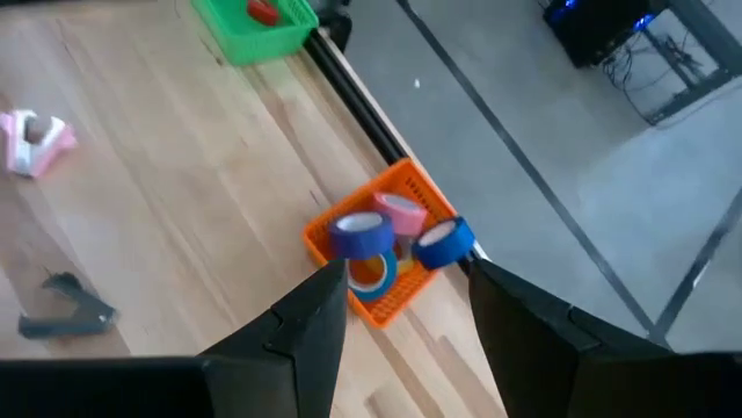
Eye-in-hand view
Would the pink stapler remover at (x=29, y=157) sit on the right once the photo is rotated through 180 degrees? yes
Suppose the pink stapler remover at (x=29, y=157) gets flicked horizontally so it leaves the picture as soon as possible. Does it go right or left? left
